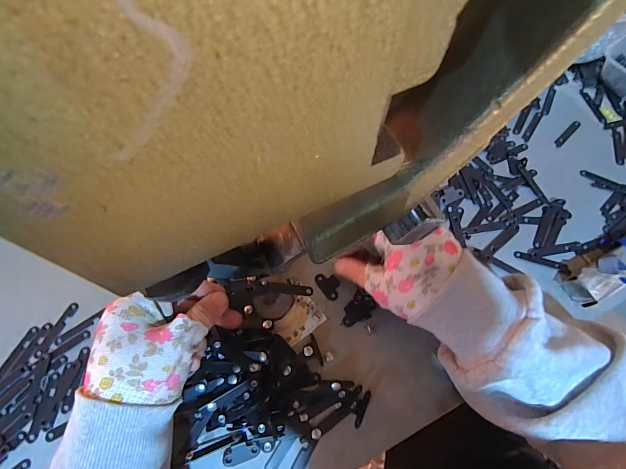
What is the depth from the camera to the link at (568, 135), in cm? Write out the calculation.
Edge pixels: (579, 121), (555, 146)
True size across the view ≈ 4.0 cm
Size in pixels = √((579 - 555)² + (146 - 121)²) = 35 px
Focal length ≈ 350 px
Distance from the camera = focal length × true size / size in pixels = 350 × 4.0 / 35 = 40.0 cm
